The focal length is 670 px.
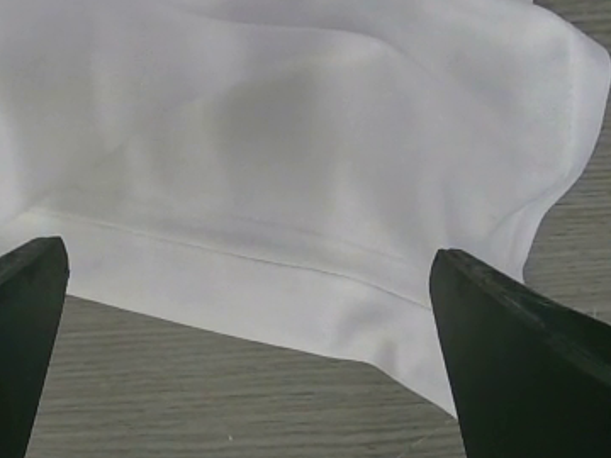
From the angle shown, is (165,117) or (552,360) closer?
(552,360)

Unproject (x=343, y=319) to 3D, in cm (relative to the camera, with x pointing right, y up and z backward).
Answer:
(1.3, -3.2, -24.3)

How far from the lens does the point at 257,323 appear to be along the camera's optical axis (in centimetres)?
24.0

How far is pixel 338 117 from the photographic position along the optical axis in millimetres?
221

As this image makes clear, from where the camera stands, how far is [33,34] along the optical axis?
0.20 m

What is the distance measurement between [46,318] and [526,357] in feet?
0.30

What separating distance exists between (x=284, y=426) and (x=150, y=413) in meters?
0.05

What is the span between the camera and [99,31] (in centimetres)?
20.5

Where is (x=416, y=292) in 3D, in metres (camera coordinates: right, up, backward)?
(0.039, -0.022, -0.242)

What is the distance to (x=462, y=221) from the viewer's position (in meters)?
0.23

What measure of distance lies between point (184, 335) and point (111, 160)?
0.223 ft

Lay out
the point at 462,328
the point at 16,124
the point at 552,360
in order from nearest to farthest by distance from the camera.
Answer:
the point at 552,360, the point at 462,328, the point at 16,124

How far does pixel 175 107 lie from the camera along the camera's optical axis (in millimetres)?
215

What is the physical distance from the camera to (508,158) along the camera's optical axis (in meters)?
0.23

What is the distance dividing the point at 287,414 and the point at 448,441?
63 millimetres

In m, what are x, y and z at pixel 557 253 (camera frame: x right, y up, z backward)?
(0.089, -0.008, -0.243)

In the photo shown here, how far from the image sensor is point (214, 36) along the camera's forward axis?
209mm

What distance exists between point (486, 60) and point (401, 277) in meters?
0.08

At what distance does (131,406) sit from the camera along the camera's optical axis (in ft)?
0.81

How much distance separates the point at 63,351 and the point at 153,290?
0.134 ft

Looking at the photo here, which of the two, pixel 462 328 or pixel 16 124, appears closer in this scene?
pixel 462 328

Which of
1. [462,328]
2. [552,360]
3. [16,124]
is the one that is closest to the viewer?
[552,360]
